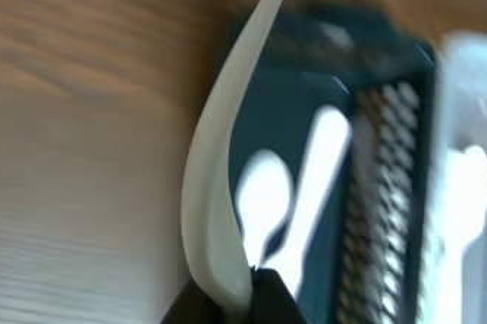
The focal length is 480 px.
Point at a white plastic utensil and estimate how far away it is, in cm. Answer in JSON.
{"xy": [264, 185], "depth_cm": 32.4}
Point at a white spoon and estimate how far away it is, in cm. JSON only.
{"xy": [467, 185], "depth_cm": 35.0}
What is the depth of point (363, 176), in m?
0.322
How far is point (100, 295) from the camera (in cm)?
30.3
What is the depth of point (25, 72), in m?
0.295
